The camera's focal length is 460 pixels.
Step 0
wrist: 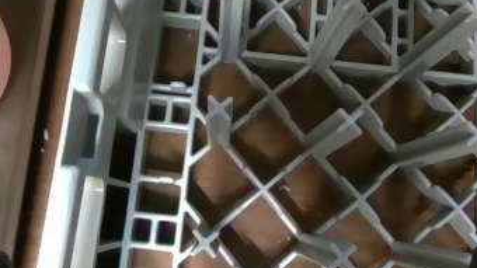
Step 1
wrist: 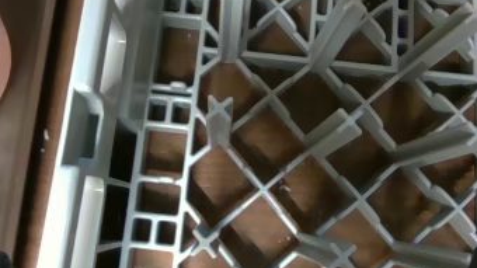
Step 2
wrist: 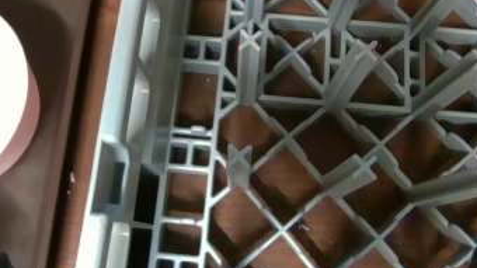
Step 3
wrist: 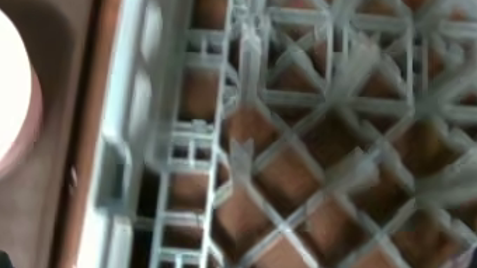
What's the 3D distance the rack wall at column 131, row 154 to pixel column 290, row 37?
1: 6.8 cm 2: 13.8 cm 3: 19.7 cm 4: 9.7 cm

2: 13.8 cm

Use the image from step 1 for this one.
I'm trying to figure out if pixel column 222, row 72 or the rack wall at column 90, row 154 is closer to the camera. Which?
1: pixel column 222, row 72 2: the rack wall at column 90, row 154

2: the rack wall at column 90, row 154

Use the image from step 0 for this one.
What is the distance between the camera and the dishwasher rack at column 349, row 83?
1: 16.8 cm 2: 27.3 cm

2: 27.3 cm

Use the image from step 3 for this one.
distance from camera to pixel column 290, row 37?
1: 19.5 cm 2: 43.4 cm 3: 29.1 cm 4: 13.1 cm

3: 29.1 cm

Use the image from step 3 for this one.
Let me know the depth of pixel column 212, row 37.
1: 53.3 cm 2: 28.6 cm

2: 28.6 cm

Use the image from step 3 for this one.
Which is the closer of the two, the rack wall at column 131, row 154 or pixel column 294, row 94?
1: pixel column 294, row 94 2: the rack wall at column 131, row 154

2: the rack wall at column 131, row 154

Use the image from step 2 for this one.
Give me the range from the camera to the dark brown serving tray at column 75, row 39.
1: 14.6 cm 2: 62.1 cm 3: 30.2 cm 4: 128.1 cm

3: 30.2 cm

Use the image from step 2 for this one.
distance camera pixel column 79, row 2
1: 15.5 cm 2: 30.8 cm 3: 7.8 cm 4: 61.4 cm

2: 30.8 cm

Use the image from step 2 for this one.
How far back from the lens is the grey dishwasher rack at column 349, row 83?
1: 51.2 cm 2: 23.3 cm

2: 23.3 cm

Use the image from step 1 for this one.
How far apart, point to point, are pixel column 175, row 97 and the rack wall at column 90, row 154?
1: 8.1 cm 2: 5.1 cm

1: 8.1 cm

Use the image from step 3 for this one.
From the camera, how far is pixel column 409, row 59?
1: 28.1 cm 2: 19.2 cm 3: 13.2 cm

1: 28.1 cm

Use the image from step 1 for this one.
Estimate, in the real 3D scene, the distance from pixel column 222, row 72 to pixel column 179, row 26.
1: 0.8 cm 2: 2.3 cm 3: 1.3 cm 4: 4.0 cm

4: 4.0 cm

